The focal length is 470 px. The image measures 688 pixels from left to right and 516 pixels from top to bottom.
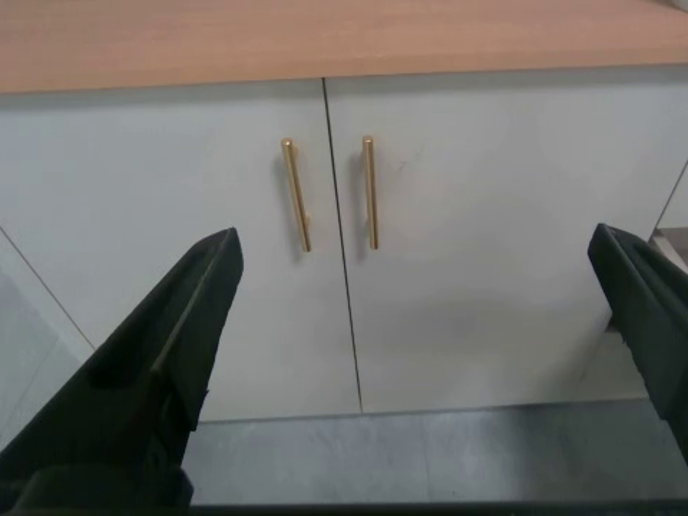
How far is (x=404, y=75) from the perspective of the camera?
415 millimetres

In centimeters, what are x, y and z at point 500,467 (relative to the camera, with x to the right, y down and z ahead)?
(31.6, 42.4, 90.5)

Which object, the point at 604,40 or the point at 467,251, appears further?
the point at 467,251

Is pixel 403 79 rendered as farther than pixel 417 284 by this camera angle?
No

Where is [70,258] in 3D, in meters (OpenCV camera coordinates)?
(-0.328, 0.001, 0.585)

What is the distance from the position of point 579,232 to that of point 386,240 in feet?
0.795

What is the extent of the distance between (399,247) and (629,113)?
285 mm

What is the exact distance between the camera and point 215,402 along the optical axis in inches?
33.17

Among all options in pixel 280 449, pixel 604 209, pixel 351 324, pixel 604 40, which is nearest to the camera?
pixel 604 40

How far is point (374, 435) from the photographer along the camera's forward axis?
98.3 cm

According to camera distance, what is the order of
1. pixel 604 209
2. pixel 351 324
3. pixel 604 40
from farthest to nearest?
pixel 351 324, pixel 604 209, pixel 604 40

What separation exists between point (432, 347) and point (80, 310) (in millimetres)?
504

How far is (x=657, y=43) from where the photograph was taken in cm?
39.1

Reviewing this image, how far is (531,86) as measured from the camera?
42.0 cm

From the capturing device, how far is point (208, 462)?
0.973 m

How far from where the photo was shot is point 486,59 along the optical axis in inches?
15.62

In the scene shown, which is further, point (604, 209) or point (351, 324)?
point (351, 324)

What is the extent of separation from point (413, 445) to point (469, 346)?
34.5cm

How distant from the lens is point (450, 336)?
2.315 feet

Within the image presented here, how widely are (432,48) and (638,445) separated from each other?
924 millimetres

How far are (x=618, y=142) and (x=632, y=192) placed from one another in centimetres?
8.2

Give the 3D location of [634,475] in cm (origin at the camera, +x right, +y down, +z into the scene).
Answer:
(57.4, 43.1, 86.2)

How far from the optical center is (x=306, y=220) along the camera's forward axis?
52.0 cm
